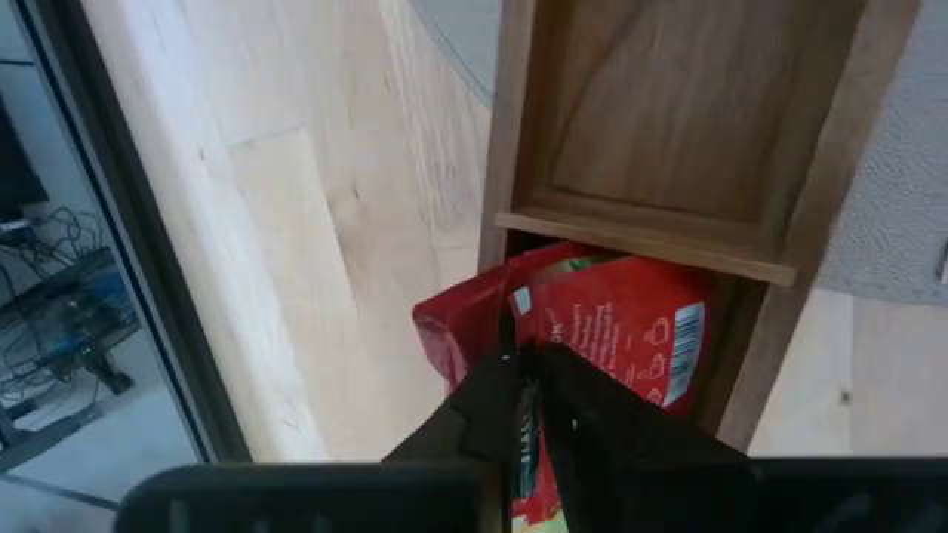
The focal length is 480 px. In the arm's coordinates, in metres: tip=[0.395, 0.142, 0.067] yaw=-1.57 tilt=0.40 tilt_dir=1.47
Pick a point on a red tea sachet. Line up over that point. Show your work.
Red tea sachet: at (615, 333)
Where the gripper would land: (581, 270)
Offset right in the picture ≈ 0.019 m
Offset up in the picture ≈ 0.002 m
Picture right, in the arm's axes = (cos(yaw), sin(yaw)) = (cos(-1.57), sin(-1.57)) = (0.001, -1.000)
Picture up, in the arm's axes = (-sin(yaw), cos(yaw)) = (1.000, 0.001)
Move = offset right × picture right + offset up × picture up = 0.019 × (0.001, -1.000) + 0.002 × (1.000, 0.001) = (0.002, -0.019) m
Goal = tip + move = (0.395, 0.142) + (0.002, -0.019) = (0.397, 0.123) m
Distance to move = √(0.002² + (-0.019)²) = 0.019 m
Lined up already (within 0.02 m)? 0.019 < 0.02, so yes
